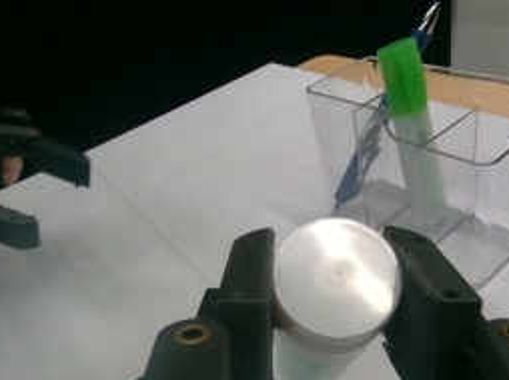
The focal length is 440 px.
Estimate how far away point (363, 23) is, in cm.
132.9
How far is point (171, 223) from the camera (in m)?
0.373
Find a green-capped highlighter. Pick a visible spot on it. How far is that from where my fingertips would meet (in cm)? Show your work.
Where the fingertips would meet: at (324, 264), depth: about 11.2 cm
Green-capped highlighter: at (401, 63), depth: about 24.0 cm
Ahead = object depth - fingertip depth = 24.0 - 11.2 = 12.8 cm
Right of the fingertips: about 5.3 cm
Down from the fingertips: about -10.4 cm
Total distance = sqrt(ahead^2 + right^2 + down^2) = sqrt(12.8^2 + 5.3^2 + (-10.4)^2) = 17.3 cm
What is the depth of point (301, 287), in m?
0.088
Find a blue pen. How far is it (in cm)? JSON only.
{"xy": [365, 155], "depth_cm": 26.0}
